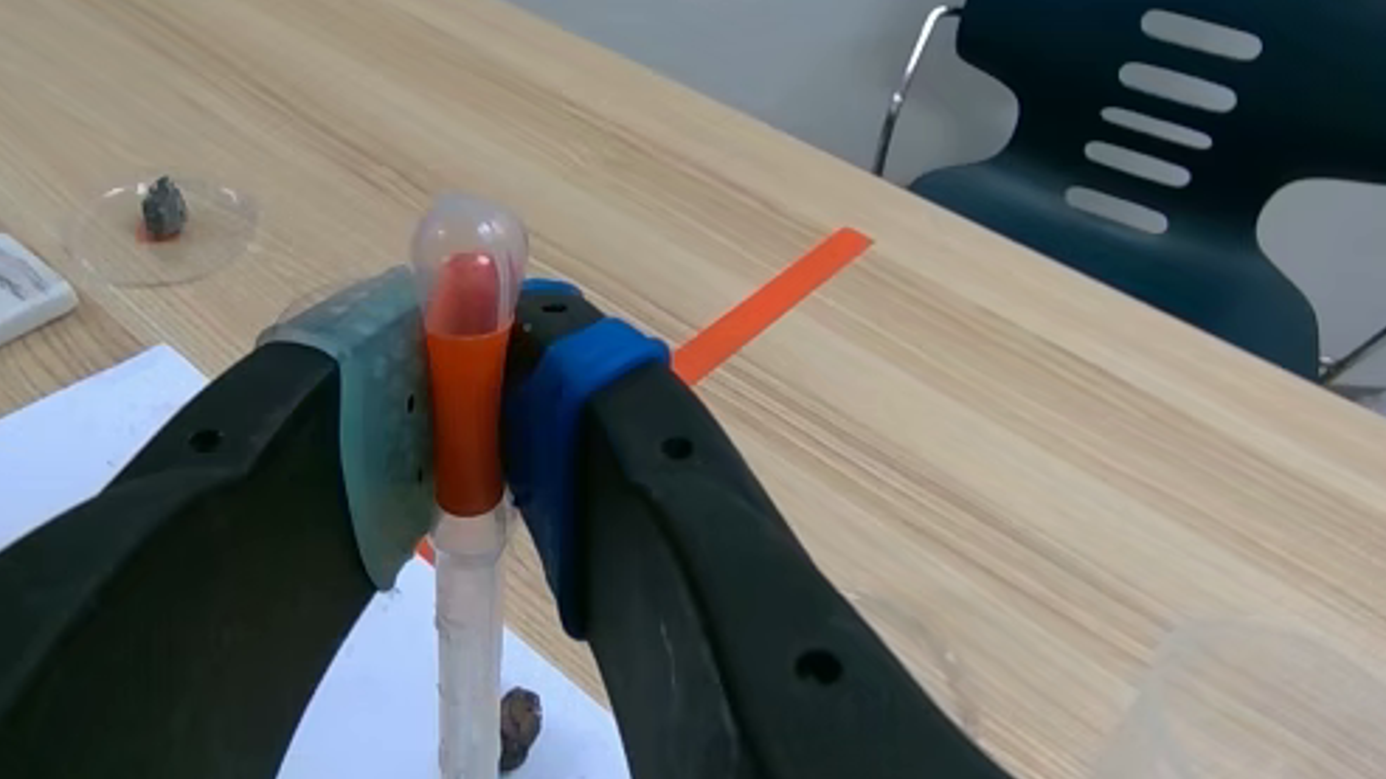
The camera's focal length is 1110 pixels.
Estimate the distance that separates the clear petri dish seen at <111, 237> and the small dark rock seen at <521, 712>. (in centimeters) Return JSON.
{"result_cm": 33}
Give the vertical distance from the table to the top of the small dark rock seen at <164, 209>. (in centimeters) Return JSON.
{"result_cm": 2}
